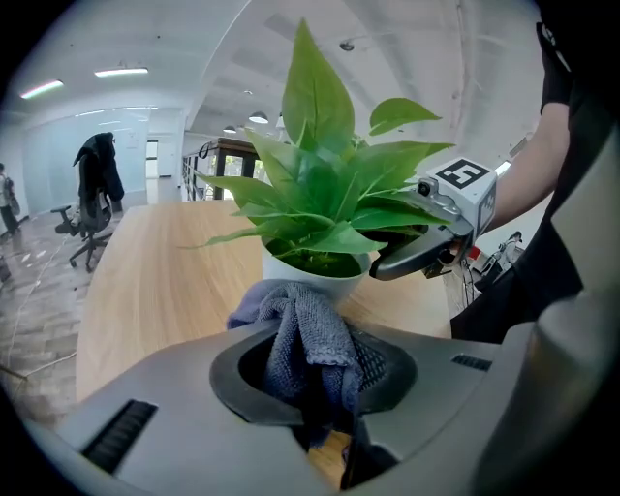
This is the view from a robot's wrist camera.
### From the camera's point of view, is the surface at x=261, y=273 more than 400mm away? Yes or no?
no

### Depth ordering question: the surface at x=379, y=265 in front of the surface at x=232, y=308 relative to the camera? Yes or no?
yes

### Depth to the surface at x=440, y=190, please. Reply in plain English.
It's 172mm away.

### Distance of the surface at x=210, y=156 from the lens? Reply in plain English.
The depth is 601mm.

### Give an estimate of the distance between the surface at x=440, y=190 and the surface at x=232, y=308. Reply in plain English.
It's about 338mm.

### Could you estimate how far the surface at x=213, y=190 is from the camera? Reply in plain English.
Approximately 634mm.

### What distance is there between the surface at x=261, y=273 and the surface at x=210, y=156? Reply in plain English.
Straight line: 765mm.

